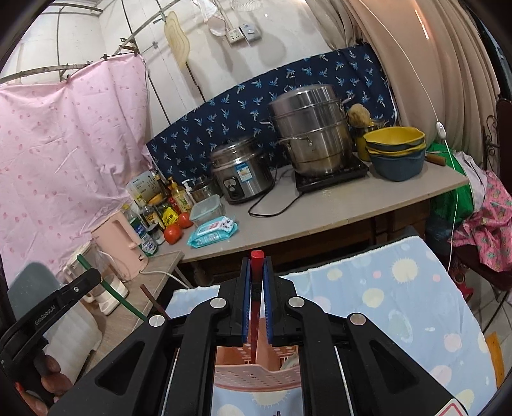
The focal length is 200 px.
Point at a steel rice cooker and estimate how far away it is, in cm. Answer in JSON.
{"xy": [240, 169], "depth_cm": 79.9}
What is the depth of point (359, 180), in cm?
65.0
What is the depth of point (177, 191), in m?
1.017
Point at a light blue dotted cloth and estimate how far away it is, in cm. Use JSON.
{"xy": [397, 283], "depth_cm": 29.8}
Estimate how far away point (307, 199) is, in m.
0.688
